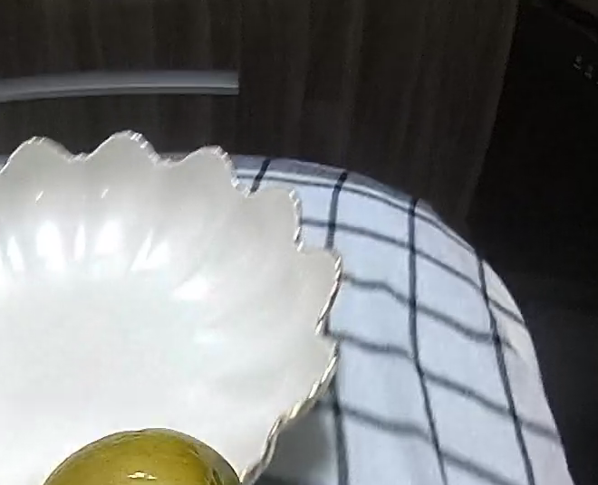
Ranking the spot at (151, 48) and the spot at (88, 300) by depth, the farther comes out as the spot at (151, 48).
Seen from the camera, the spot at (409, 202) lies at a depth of 44.7 cm.
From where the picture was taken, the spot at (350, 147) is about 89.3 cm away.
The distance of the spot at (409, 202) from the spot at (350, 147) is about 46.2 cm.
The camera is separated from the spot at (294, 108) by 84.4 cm.
